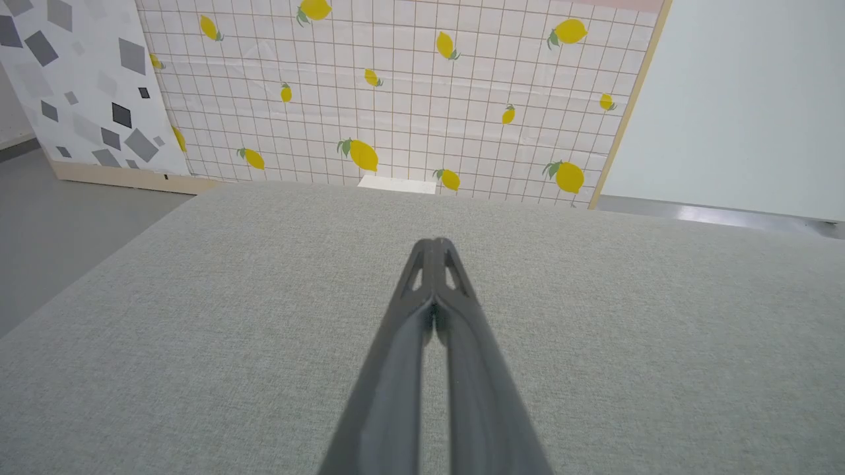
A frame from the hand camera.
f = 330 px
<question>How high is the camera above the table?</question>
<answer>19.7cm.</answer>
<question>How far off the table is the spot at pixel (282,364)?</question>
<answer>0.0cm.</answer>
